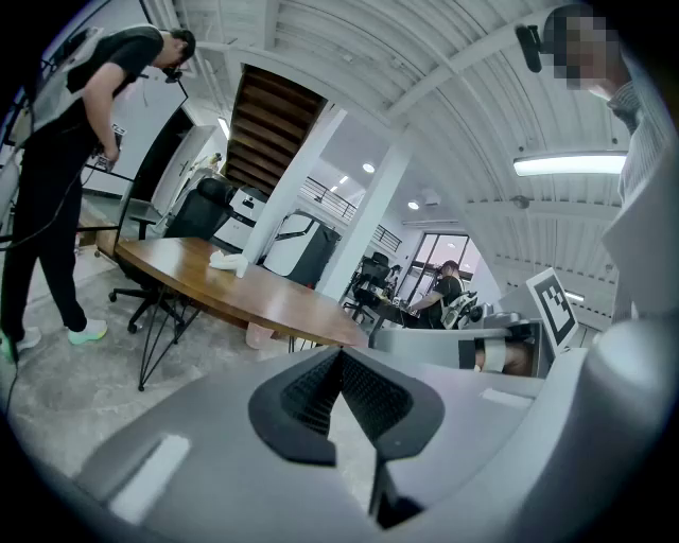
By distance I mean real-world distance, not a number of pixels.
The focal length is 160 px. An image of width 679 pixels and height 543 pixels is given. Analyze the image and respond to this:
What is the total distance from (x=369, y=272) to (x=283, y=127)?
258.5cm

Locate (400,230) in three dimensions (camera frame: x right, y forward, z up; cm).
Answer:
(298.6, 721.4, 185.2)

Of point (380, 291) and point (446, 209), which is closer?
point (380, 291)

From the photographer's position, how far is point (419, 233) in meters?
7.60

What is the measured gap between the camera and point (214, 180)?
101.8 cm

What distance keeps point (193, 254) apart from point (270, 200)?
3.578 feet

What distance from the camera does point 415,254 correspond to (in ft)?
25.45

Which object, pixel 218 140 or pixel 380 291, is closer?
pixel 380 291

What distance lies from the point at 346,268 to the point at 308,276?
0.55m

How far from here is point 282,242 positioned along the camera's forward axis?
1814 mm

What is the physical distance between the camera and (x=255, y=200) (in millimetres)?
1946

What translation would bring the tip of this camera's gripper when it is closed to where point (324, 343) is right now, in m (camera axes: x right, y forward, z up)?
(-0.055, 0.404, -0.199)

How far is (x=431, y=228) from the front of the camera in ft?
23.27

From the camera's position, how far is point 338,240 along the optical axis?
2.00m

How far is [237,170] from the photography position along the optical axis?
2.56m

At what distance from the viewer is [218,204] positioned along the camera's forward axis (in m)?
1.03

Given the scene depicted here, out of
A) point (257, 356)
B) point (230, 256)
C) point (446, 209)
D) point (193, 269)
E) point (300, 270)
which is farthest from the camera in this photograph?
point (446, 209)

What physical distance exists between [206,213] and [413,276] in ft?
26.48

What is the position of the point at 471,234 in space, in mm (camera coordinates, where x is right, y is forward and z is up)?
(2551, 2492, 659)

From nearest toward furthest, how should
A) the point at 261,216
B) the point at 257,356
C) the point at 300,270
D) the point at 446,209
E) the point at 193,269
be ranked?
the point at 193,269, the point at 257,356, the point at 261,216, the point at 300,270, the point at 446,209

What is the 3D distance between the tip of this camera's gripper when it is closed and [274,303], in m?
0.52

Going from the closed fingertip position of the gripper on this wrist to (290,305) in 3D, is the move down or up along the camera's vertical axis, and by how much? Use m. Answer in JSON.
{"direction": "down", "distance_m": 0.094}

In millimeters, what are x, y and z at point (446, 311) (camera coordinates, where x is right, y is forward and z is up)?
(1016, 1307, -395)

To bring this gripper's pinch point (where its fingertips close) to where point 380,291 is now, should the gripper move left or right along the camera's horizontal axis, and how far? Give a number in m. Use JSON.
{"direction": "right", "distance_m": 0.501}

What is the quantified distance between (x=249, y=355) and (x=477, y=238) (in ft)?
12.68

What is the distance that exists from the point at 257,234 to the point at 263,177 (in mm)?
1891

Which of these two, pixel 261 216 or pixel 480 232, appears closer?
pixel 261 216
